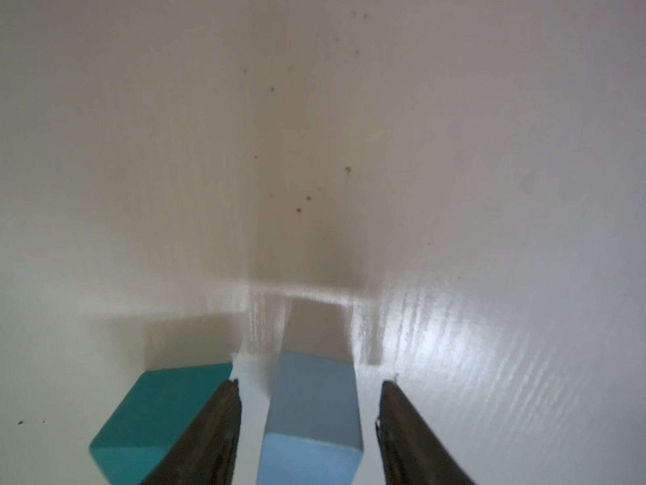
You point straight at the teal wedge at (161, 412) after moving 2.0 in left and 0.2 in down.
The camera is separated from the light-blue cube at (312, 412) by 3.2 in.
